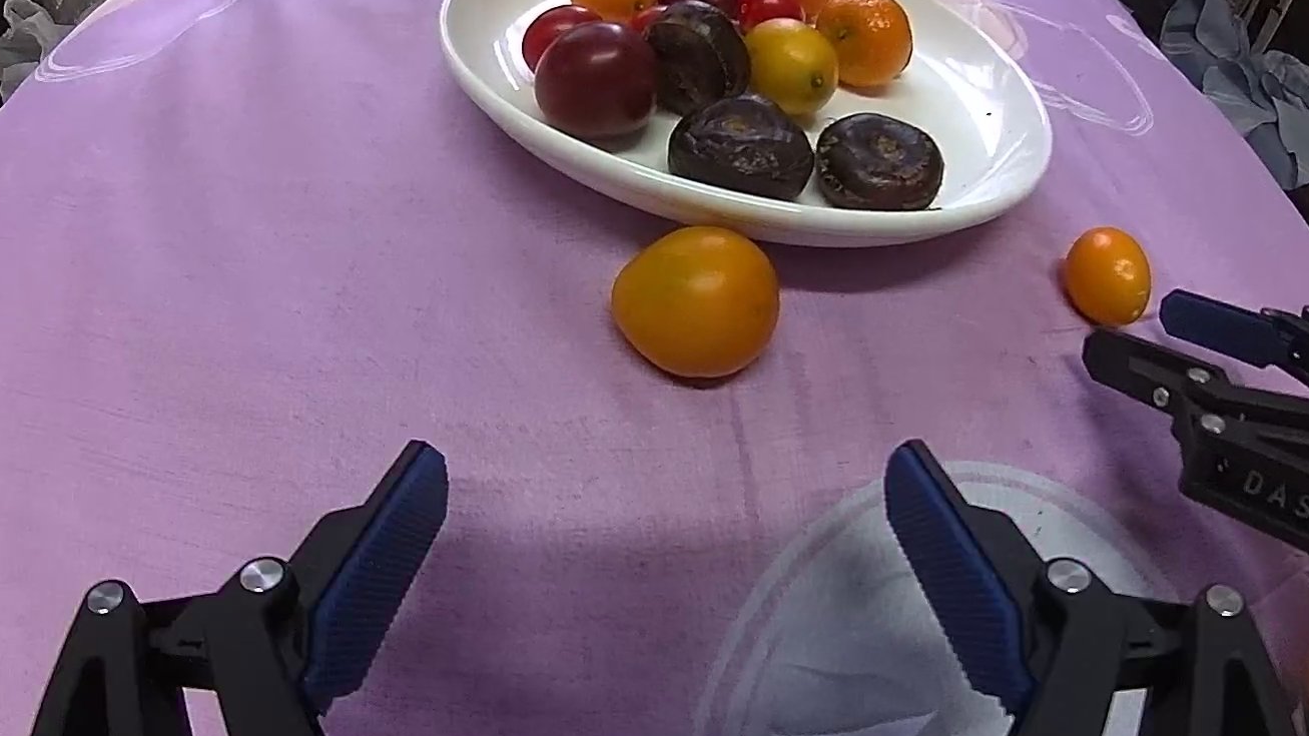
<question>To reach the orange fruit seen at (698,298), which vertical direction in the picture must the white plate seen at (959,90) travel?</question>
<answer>Down</answer>
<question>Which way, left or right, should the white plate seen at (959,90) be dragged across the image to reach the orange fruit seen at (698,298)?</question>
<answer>Left</answer>
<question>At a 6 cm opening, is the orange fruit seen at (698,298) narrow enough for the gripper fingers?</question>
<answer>Yes</answer>
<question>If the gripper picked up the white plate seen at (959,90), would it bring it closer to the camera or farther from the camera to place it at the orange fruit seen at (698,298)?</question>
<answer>Closer</answer>
